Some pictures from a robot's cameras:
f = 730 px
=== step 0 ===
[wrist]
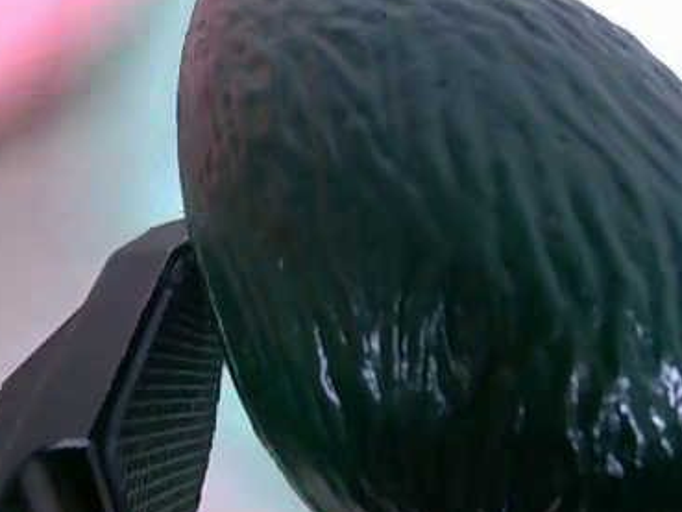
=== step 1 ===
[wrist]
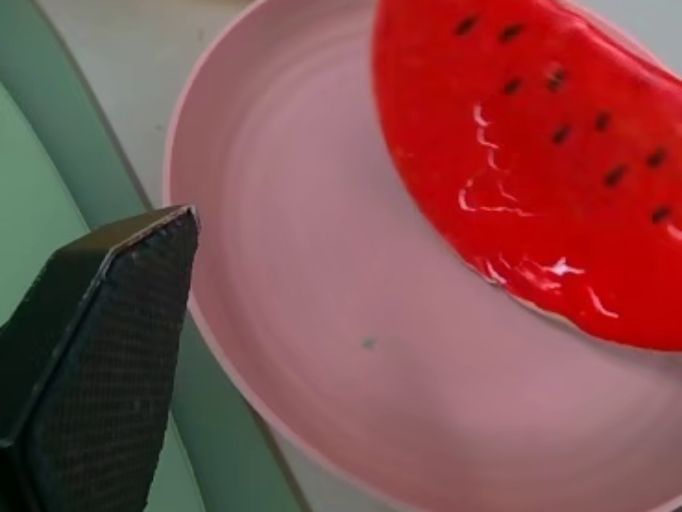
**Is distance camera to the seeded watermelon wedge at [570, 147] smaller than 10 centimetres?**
No.

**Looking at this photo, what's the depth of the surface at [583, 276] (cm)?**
21.5

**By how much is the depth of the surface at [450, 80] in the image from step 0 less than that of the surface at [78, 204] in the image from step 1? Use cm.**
14.8

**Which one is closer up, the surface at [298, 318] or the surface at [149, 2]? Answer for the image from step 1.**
surface at [298, 318]

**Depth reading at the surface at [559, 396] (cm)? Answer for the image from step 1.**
21.0

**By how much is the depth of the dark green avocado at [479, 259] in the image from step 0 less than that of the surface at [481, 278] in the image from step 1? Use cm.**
17.0

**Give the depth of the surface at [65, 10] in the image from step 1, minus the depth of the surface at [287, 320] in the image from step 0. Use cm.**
17.8

